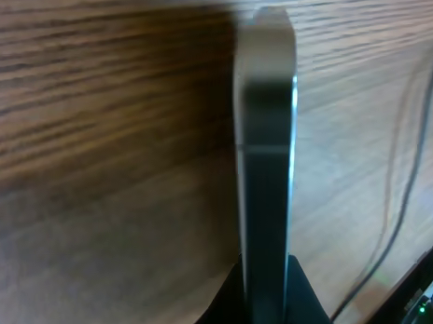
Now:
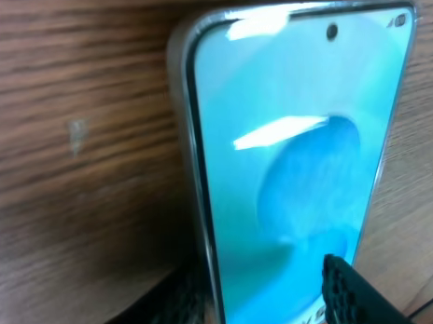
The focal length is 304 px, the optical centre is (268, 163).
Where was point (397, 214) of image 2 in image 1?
[316, 204]
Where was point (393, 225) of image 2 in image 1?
[314, 214]
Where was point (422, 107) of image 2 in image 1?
[316, 103]
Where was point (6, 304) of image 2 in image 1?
out of view
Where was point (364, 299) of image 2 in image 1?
on the gripper
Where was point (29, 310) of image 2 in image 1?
out of view
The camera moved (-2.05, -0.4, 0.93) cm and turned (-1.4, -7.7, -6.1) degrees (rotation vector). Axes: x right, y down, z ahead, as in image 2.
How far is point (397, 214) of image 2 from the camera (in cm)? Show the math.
In image 1: (316, 204)
Lens distortion: small
With the camera's turn undone = (316, 204) rotated by (1.4, 7.7, 6.1) degrees = (354, 205)
Parallax in x = 354 - 397 = -43 px
Pixels from centre = 354 - 268 = 86 px
Depth = (focal length * move right - pixels from centre * move ahead) / parallax = (304 * (-2.05) - 86 * 0.93) / (-43) = (-623.2 - 79.98) / (-43) = -703.18 / (-43) = 16.4 cm
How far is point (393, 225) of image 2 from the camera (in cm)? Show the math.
In image 1: (314, 214)
Lens distortion: small
With the camera's turn undone = (314, 214) rotated by (1.4, 7.7, 6.1) degrees = (351, 215)
Parallax in x = 351 - 393 = -42 px
Pixels from centre = 351 - 268 = 83 px
Depth = (focal length * move right - pixels from centre * move ahead) / parallax = (304 * (-2.05) - 83 * 0.93) / (-42) = (-623.2 - 77.19) / (-42) = -700.39 / (-42) = 16.7 cm
